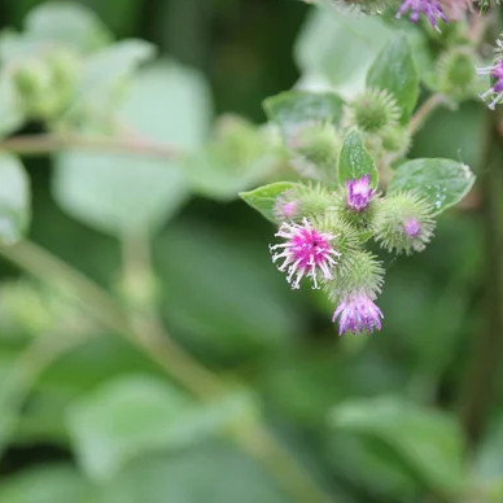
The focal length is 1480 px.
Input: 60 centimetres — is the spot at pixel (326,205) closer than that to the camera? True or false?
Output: true
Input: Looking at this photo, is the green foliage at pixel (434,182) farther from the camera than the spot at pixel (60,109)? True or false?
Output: false
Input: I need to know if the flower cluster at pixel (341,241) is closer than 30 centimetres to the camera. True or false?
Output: false
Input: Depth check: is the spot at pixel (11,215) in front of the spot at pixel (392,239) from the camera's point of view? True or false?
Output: false
